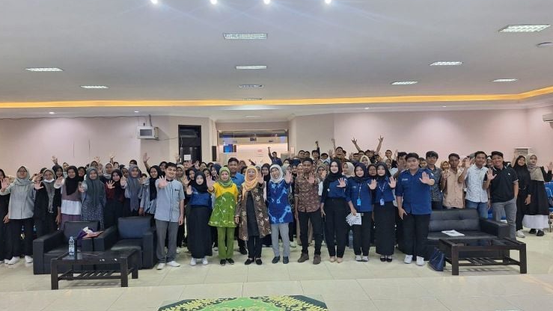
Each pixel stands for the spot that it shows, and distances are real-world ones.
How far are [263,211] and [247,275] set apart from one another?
1.02 metres

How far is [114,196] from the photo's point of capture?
259 inches

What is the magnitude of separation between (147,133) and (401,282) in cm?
1025

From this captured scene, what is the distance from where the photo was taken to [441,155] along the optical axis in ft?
43.0

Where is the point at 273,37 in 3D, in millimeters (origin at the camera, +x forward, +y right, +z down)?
(5179, -42, -1683)

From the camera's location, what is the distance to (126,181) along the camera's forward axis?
6551mm

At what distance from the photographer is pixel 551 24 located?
188 inches

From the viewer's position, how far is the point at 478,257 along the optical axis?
5.29 m

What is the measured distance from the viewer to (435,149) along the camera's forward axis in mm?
13128

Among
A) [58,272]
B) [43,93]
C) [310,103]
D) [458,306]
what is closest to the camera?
[458,306]

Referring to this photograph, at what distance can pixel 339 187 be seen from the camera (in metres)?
5.63

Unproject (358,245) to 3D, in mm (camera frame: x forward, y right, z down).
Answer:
(5835, 1309, 1446)

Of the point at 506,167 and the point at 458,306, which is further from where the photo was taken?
the point at 506,167

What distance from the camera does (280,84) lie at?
8827 mm

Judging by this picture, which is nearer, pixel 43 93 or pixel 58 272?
pixel 58 272

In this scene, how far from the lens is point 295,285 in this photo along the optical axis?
4336 mm

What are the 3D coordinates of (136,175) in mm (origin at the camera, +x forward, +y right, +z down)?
(6700, -2567, 364)

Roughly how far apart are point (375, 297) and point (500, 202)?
4035mm

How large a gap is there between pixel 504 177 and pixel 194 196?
5.45 m

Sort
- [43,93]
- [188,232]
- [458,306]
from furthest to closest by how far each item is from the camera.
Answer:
[43,93], [188,232], [458,306]

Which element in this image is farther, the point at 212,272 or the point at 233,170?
the point at 233,170

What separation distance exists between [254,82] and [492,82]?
6049 millimetres

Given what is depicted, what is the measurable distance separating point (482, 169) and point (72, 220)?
738cm
